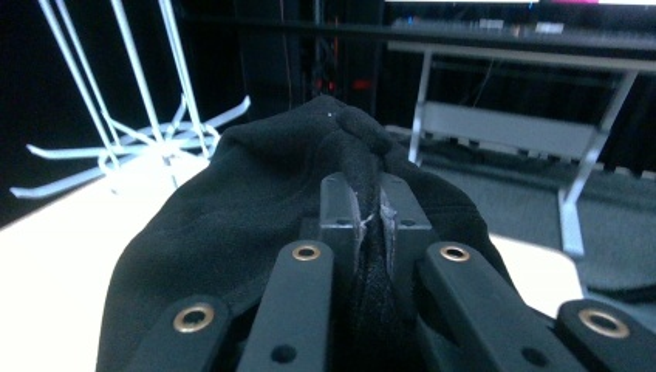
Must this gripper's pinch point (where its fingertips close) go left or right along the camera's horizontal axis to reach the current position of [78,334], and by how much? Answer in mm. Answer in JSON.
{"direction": "left", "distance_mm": 282}

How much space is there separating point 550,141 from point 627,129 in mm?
422

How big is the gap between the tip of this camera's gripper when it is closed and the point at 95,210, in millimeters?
602

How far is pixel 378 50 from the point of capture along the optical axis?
1852 millimetres

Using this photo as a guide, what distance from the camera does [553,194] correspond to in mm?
1666

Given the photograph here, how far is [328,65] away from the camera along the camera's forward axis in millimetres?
1891

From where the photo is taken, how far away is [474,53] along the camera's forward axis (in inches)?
41.84

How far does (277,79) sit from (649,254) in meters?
1.763

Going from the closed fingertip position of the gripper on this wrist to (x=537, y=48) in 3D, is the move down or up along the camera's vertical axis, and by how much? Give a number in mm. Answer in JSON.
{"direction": "up", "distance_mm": 397}

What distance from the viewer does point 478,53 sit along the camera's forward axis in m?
1.053

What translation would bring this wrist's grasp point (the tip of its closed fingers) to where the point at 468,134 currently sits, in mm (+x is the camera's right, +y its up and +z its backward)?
(689, 262, -1554)

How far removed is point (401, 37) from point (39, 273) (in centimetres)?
113.4

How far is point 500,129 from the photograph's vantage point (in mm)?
1589

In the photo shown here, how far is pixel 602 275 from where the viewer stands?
47.14 inches

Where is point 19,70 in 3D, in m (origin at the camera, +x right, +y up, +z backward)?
(-0.768, 0.287, -0.835)

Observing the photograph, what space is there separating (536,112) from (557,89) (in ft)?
0.436

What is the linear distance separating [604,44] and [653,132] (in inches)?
39.93

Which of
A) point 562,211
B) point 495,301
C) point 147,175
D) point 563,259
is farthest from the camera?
point 562,211

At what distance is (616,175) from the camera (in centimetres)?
182.0

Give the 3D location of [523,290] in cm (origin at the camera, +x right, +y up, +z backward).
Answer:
(24.8, -13.2, -42.1)

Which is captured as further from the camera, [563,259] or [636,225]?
[636,225]

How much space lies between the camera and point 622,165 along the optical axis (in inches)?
65.45

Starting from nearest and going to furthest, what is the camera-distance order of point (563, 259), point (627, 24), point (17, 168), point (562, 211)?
point (563, 259), point (17, 168), point (627, 24), point (562, 211)

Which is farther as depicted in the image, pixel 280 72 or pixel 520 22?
pixel 280 72

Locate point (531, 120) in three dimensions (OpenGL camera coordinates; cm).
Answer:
(92.3, 29.6, -151.3)

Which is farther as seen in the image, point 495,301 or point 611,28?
point 611,28

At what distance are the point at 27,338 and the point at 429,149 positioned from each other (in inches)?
79.10
